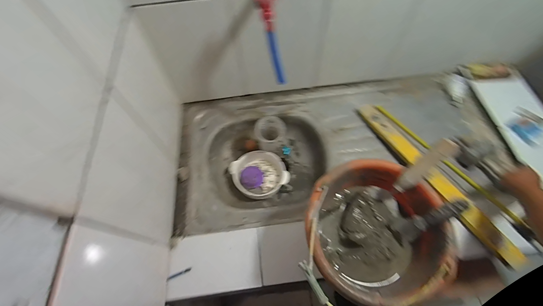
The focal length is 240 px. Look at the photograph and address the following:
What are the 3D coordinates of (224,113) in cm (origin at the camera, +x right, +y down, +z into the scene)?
(-17.3, -14.3, 89.6)

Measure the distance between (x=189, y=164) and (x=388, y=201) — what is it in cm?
59.0

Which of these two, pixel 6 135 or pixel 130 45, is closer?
pixel 6 135

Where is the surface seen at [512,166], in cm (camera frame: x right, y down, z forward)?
(74.3, 4.0, 75.4)

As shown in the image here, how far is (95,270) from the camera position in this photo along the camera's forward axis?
54.4 centimetres

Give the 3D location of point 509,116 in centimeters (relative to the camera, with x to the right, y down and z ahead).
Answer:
(80.0, -12.2, 82.0)

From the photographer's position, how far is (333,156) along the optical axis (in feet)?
2.723

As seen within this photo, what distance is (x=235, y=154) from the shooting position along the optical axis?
0.942 metres

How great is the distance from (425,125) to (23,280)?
108.3 centimetres

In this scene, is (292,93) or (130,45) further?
(292,93)

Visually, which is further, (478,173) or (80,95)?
(478,173)

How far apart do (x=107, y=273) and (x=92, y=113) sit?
1.233 feet

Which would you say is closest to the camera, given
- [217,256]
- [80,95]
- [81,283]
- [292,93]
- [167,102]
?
[80,95]

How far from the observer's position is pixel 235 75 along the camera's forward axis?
82.8 cm

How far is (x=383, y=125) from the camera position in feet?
2.697

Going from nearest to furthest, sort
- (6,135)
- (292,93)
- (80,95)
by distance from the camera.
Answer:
1. (6,135)
2. (80,95)
3. (292,93)

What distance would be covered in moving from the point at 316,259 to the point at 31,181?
0.441 metres

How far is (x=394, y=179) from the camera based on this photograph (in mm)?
568

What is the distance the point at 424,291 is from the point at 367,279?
118 millimetres

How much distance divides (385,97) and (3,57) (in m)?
0.988

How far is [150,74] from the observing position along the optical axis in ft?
2.095

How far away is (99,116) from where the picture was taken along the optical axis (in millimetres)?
437

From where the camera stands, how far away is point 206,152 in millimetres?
839
